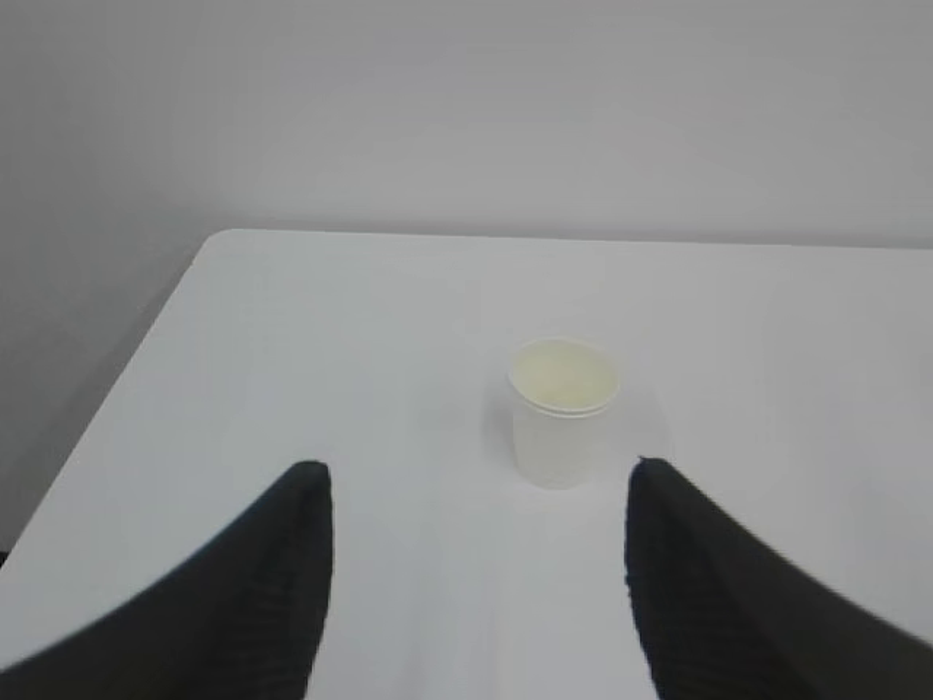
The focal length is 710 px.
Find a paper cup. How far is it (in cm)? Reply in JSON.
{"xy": [561, 378], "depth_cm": 49.0}
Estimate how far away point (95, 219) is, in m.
0.77
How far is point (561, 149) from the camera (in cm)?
71.4
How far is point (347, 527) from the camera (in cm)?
46.6
